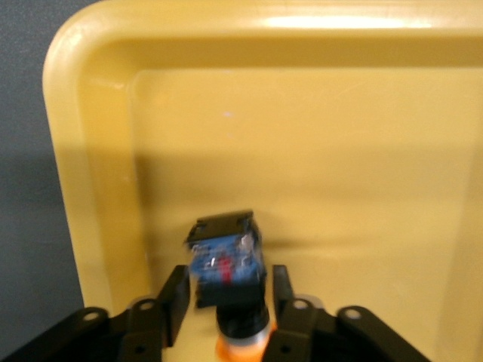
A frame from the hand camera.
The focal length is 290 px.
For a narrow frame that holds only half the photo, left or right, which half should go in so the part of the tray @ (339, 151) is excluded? left
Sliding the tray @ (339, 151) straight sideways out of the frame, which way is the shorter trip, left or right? right
